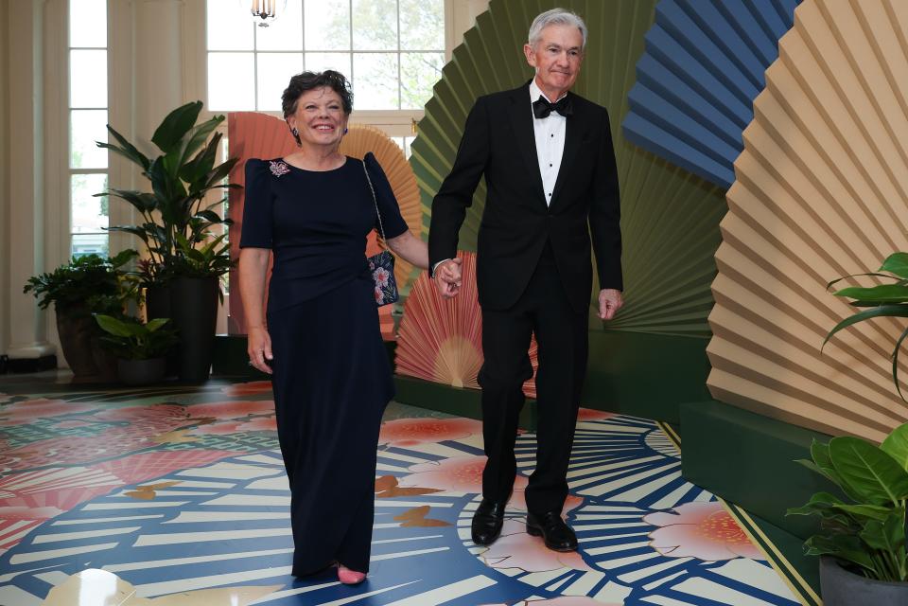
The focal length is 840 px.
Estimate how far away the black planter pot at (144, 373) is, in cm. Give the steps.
Edge pixels: (117, 372), (165, 370)
Real size ≈ 33.1 cm
Size in pixels = √((165 - 117)² + (372 - 370)²) = 48 px
Depth = focal length · real size / size in pixels = 840 · 33.1 / 48 = 579.2 cm
